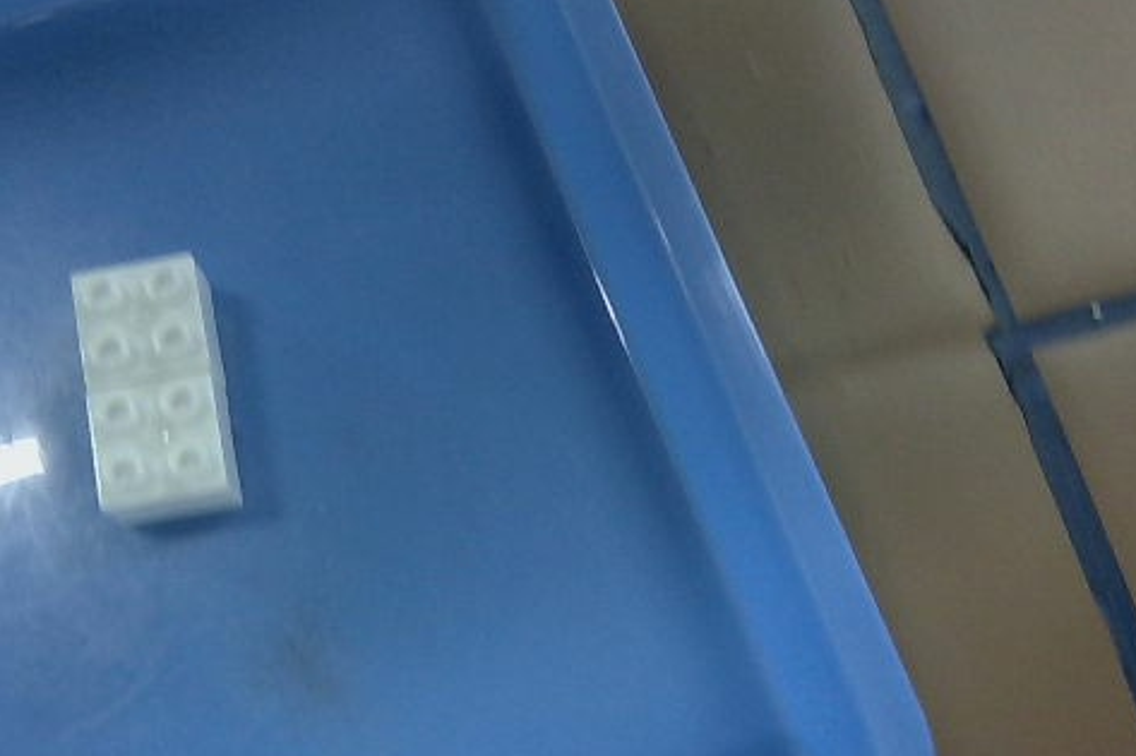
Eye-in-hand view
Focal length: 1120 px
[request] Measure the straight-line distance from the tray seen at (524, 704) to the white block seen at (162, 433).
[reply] 11.5 cm
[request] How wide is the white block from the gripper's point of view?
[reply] 3.5 cm
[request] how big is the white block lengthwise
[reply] 6.7 cm
